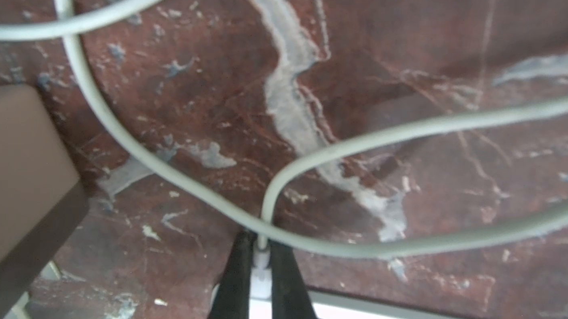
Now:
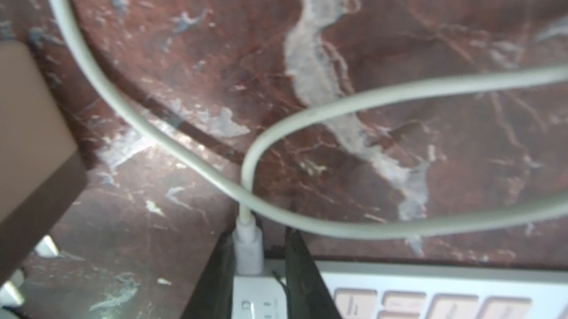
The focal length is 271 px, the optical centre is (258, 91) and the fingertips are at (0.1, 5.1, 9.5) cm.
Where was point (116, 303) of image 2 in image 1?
out of view
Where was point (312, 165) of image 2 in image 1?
[295, 194]
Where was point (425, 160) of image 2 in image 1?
[401, 191]
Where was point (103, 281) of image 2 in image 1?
[102, 301]
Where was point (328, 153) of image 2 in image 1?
[310, 183]
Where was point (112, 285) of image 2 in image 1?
[111, 305]
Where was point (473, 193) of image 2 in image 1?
[448, 221]
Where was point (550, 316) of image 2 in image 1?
out of view
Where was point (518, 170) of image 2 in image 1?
[489, 200]
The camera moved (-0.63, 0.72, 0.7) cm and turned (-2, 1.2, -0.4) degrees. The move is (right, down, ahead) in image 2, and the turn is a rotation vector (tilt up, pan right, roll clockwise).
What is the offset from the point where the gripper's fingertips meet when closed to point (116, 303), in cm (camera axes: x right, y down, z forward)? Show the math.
Match in image 1: out of view, so can't triangulate
Estimated depth: about 12.3 cm
Right of the camera: about -6.4 cm
Down from the camera: about 9.0 cm
Offset = (right, down, depth) - fingertips = (-6.4, 9.0, 12.3) - (0.1, 5.1, 9.5) = (-6.5, 3.9, 2.8) cm
If I closed now, would that point be between the fingertips? no
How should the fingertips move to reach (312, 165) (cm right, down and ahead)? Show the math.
Match in image 1: (295, 194)
Lens distortion: small
Corrected for the turn = (295, 194) rotated by (2, -1.2, 0.4) degrees = (288, 183)
Parallax in x = 288 - 312 = -24 px
Pixels from centre = 288 - 258 = 30 px
Depth = (focal length * move right - pixels from centre * move ahead) / parallax = (271 * (-0.63) - 30 * 0.7) / (-24) = (-170.73 - 21) / (-24) = -191.73 / (-24) = 8.0 cm
Right of the camera: about 1.6 cm
Down from the camera: about 2.0 cm
Offset = (right, down, depth) - fingertips = (1.6, 2.0, 8.0) - (0.1, 5.1, 9.5) = (1.5, -3.1, -1.5) cm
If I closed now, would that point be between the fingertips? no
